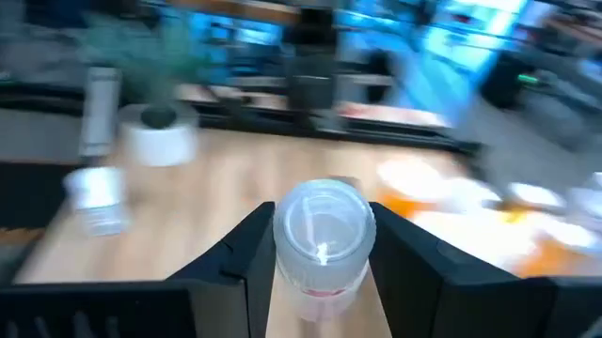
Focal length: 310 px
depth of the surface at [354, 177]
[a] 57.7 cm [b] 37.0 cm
[a] 57.7 cm
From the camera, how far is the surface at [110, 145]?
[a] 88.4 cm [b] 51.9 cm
[b] 51.9 cm
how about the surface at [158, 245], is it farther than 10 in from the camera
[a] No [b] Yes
[b] Yes
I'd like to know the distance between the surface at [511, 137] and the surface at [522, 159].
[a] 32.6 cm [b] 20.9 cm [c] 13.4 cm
[a] 32.6 cm
